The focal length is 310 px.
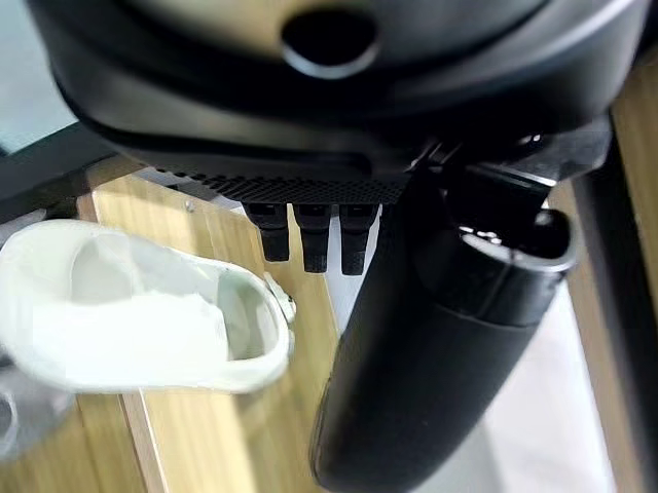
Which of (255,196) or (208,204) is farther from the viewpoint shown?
(208,204)

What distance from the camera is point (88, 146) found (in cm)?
18.5

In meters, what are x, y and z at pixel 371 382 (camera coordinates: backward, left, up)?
(-0.075, -0.007, -0.030)

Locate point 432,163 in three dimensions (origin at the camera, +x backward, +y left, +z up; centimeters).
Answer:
(-6.1, -1.7, 1.9)

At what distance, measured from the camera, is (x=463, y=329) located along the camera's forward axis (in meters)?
0.060

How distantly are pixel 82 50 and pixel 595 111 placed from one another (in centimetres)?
8.2

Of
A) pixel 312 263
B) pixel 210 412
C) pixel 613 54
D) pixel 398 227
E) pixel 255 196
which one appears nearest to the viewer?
pixel 613 54

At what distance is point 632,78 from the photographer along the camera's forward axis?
18.1 centimetres

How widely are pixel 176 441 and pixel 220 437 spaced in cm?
4.3

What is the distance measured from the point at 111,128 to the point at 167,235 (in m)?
0.221

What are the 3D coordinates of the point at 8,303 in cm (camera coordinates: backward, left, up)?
(-13.3, 14.6, -1.9)

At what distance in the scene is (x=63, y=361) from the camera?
13.6 cm

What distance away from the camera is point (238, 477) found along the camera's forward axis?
25.6cm

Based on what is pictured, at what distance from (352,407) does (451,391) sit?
0.027m

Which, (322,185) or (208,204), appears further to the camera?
(208,204)

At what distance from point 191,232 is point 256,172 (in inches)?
9.70

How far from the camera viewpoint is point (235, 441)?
264 mm

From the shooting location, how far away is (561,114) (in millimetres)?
54

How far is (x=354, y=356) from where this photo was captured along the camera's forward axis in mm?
79

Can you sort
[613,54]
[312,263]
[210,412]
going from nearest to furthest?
[613,54]
[312,263]
[210,412]

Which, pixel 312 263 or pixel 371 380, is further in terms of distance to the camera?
pixel 312 263

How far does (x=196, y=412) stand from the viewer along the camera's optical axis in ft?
0.754
